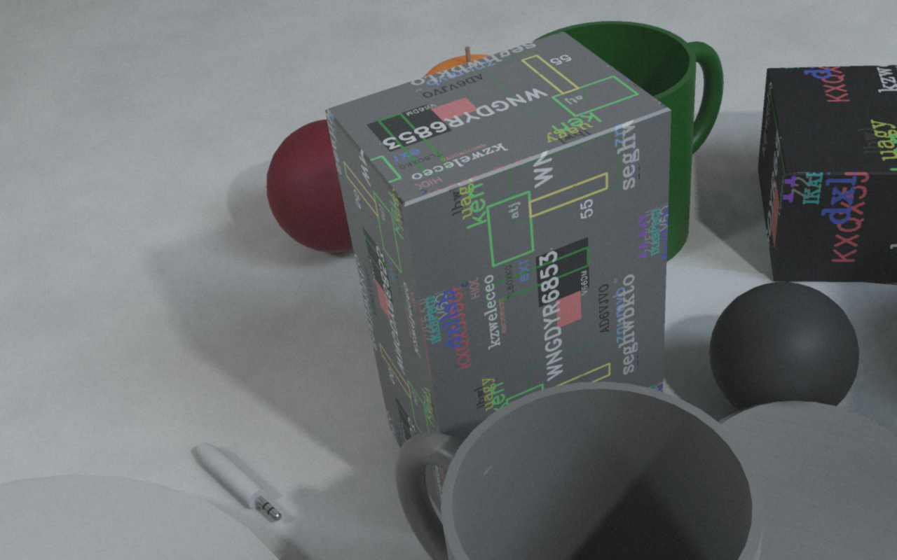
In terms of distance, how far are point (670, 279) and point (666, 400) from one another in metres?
0.207

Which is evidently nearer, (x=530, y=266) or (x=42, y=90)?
(x=530, y=266)

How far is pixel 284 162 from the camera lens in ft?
1.716

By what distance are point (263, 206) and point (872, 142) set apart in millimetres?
315

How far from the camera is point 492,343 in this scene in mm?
358

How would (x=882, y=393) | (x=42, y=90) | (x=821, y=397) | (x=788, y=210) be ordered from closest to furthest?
(x=821, y=397)
(x=882, y=393)
(x=788, y=210)
(x=42, y=90)

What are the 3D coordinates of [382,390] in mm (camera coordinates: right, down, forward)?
(-27, 45, 439)

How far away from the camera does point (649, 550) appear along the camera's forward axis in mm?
364

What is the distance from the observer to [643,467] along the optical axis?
339mm

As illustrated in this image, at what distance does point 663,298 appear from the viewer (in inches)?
15.11

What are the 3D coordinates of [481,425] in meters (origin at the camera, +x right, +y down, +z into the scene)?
(0.010, 0.042, 0.315)

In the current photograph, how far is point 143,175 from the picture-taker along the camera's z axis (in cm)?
63.8

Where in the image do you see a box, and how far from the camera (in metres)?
(507,232), 0.334 metres

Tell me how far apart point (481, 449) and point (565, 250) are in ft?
0.241

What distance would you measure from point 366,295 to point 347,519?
9.2 centimetres

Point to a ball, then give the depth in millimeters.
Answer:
(783, 347), 402 millimeters

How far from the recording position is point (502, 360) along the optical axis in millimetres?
365

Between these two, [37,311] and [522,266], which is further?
[37,311]

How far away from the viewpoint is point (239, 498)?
439 millimetres
